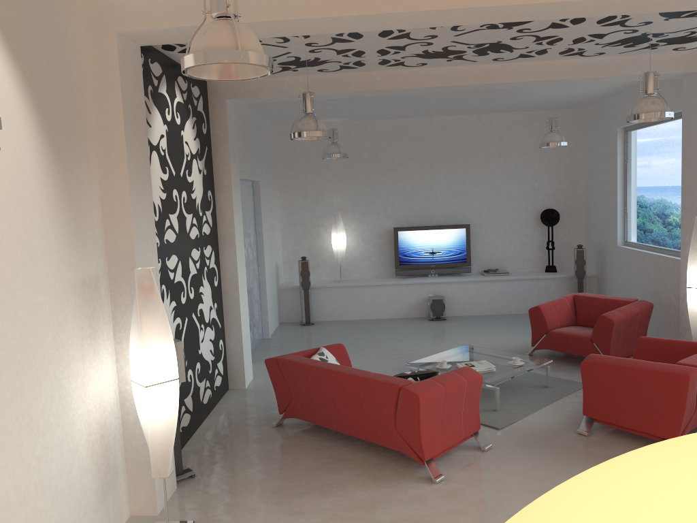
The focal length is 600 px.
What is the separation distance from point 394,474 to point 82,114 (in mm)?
3408

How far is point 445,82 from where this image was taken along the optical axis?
654 cm

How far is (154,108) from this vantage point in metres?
5.07

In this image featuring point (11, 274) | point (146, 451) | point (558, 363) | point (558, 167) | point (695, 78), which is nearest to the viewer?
point (11, 274)

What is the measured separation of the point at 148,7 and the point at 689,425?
16.5 feet

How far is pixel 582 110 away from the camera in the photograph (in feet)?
34.9

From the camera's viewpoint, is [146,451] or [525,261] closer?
[146,451]

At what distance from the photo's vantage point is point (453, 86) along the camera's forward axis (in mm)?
6560

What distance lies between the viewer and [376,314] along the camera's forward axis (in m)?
10.6

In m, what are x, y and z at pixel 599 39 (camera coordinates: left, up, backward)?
(-2.32, 2.06, -5.59)

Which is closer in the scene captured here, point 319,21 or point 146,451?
point 319,21

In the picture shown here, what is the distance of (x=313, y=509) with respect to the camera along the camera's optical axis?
13.9 feet

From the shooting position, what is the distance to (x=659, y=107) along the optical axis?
203 inches

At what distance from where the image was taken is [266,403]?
21.3 feet

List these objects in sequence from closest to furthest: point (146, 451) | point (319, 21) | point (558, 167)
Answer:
point (319, 21) < point (146, 451) < point (558, 167)

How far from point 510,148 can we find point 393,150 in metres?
2.09

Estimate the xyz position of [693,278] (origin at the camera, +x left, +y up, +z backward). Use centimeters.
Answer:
(-356, -17, -623)

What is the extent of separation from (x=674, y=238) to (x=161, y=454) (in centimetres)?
687

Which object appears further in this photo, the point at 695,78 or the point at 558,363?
the point at 558,363

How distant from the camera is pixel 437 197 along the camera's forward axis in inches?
430

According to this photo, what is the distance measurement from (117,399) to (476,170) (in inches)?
321

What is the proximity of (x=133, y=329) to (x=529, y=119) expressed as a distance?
28.7 feet

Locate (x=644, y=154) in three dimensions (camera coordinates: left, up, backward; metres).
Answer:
(-4.21, 1.53, -8.59)
